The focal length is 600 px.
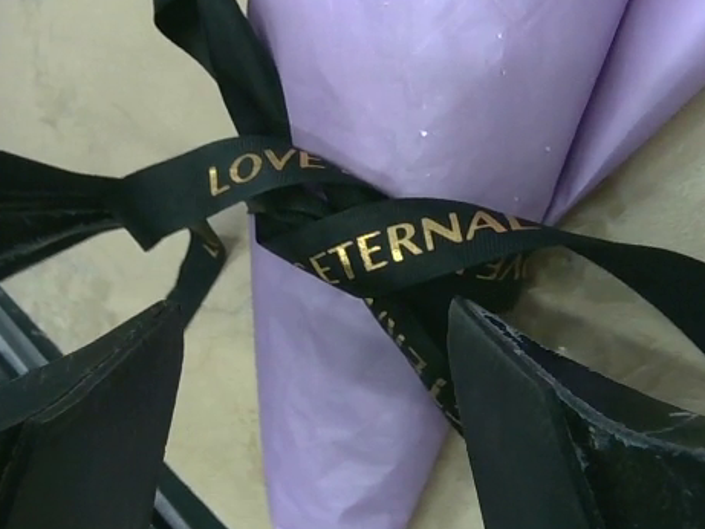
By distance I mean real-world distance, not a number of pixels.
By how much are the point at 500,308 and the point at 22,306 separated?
44.8 centimetres

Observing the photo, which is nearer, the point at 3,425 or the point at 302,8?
the point at 3,425

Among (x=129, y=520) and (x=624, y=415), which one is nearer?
(x=624, y=415)

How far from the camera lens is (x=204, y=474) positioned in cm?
31.9

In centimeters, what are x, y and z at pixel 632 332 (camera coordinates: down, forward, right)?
(1.9, 17.4, 7.9)

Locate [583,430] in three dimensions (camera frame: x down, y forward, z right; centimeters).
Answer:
(2.0, 7.6, 2.8)

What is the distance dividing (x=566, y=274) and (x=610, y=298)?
0.57 inches

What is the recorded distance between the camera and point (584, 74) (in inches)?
5.96

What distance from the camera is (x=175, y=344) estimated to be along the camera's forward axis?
0.453 feet

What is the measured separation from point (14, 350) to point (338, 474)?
0.404 m

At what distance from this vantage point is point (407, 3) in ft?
0.487

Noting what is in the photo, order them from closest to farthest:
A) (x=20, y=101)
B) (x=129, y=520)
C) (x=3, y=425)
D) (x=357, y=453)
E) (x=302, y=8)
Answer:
1. (x=3, y=425)
2. (x=129, y=520)
3. (x=302, y=8)
4. (x=357, y=453)
5. (x=20, y=101)

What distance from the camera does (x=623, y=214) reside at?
6.84 inches

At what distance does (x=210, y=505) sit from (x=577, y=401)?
27.7 centimetres

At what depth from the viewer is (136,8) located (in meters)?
0.350

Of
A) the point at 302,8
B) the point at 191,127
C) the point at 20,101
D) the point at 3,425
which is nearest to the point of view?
the point at 3,425

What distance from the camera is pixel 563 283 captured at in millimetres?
186

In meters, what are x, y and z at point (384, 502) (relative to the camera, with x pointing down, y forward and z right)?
(0.077, 0.200, 0.010)

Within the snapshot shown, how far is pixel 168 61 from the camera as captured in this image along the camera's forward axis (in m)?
0.328

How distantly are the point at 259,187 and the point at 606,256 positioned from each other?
0.323 feet

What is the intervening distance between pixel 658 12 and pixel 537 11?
2.9cm

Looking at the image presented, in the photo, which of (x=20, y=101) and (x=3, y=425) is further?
(x=20, y=101)

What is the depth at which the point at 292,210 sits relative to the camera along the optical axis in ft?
0.557
